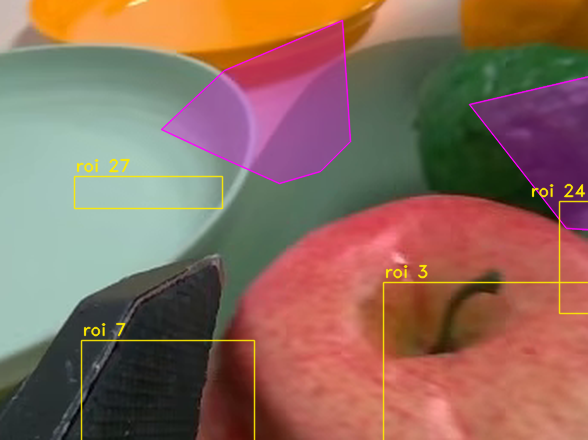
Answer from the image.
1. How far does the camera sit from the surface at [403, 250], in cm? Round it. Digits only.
11
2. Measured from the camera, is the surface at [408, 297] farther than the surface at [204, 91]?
nope
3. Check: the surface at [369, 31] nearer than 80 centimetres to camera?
yep
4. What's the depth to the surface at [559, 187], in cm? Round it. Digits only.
18
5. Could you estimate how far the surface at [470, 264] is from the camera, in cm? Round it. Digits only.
10
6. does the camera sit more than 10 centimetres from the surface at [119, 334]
nope
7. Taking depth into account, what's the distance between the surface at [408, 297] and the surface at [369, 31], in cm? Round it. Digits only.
27
